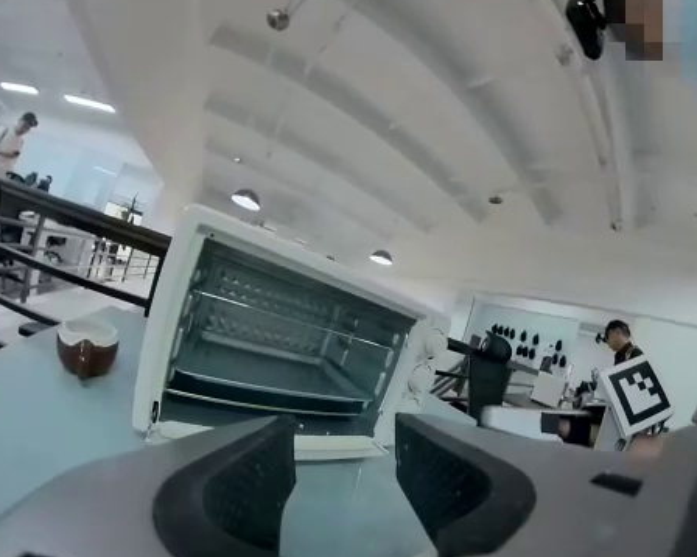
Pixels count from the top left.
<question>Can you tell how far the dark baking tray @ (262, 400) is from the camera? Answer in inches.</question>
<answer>The dark baking tray @ (262, 400) lies at roughly 11.8 in from the camera.</answer>
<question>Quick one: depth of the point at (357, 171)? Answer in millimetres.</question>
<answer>Seen from the camera, the point at (357, 171) lies at a depth of 4237 mm.</answer>
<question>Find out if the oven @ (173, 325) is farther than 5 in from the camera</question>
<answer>yes</answer>
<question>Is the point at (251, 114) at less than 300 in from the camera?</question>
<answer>yes</answer>
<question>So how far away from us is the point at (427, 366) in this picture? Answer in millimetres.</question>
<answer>The distance from the camera to the point at (427, 366) is 368 mm.</answer>
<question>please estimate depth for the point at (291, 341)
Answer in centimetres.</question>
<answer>The point at (291, 341) is at a depth of 51.2 cm.</answer>
